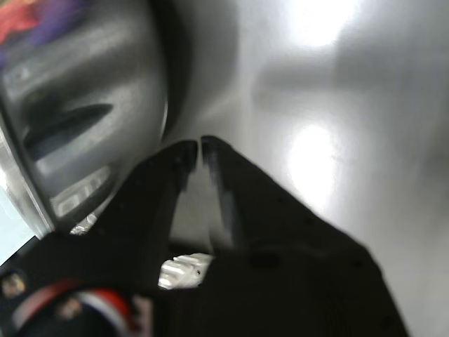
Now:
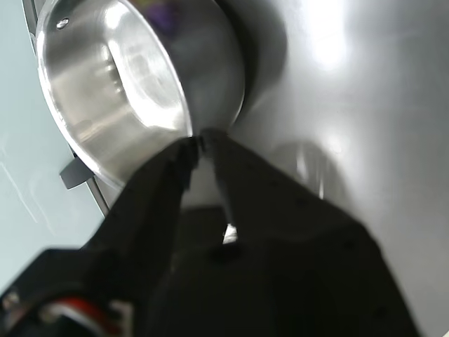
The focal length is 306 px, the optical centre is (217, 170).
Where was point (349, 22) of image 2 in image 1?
[352, 16]
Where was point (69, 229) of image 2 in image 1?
[14, 222]
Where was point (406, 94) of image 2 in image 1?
[431, 161]
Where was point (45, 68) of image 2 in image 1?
out of view
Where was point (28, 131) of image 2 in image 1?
out of view
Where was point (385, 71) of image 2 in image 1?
[405, 116]
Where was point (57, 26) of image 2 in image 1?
out of view
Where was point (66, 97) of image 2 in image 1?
out of view
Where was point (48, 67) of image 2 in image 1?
out of view
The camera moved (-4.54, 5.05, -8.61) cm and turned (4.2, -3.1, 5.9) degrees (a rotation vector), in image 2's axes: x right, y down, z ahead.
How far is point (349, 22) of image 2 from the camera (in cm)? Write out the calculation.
Match in image 1: (352, 16)
Lens distortion: too large to triangulate
Depth by eye ~ 17.8 cm
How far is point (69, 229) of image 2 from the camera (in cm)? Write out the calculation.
Match in image 1: (14, 222)
Lens distortion: too large to triangulate
Depth by eye ~ 56.9 cm
